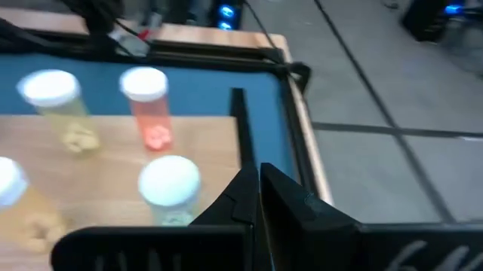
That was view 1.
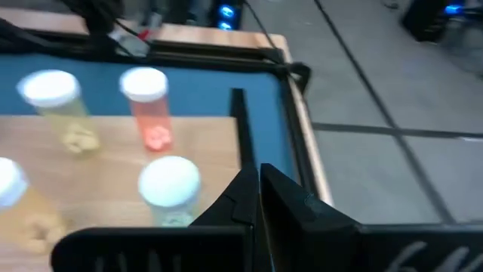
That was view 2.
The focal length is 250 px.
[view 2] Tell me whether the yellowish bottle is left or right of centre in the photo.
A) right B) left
B) left
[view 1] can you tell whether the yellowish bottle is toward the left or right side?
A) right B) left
B) left
